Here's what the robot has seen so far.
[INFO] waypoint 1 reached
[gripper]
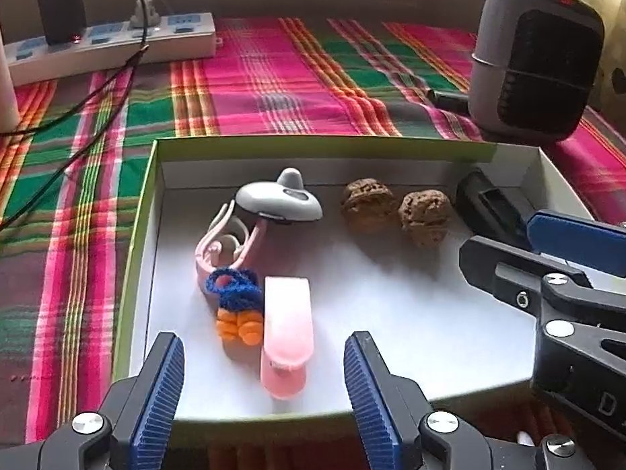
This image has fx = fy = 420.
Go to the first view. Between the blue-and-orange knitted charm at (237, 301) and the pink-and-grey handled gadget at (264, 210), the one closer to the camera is the blue-and-orange knitted charm.
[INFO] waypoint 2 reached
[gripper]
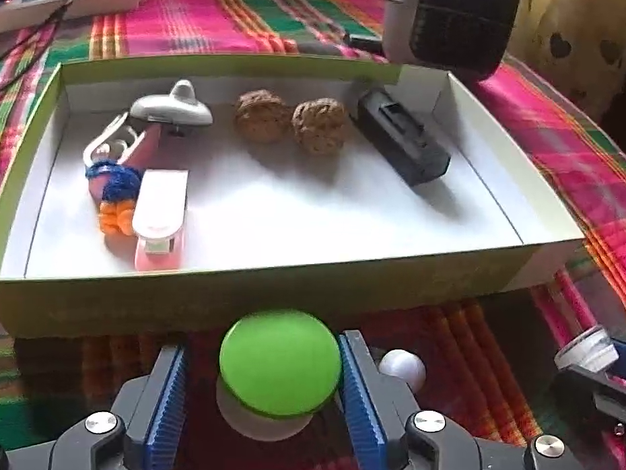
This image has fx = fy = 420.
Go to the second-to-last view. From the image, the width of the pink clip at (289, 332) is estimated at 2 cm.
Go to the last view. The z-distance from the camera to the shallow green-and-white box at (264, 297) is 13 cm.
